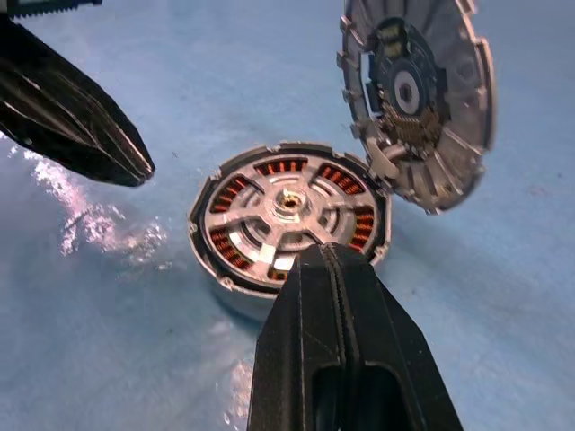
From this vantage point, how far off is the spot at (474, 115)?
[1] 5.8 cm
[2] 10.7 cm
2

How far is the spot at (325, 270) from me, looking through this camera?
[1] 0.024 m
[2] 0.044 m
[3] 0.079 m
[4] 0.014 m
3

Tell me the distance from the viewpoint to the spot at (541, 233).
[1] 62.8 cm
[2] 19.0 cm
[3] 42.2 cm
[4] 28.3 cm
2

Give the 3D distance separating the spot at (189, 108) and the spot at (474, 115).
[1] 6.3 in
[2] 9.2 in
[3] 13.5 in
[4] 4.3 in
2

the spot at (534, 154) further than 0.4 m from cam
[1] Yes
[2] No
2

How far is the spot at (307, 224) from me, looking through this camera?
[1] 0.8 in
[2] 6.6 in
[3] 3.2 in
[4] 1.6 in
2

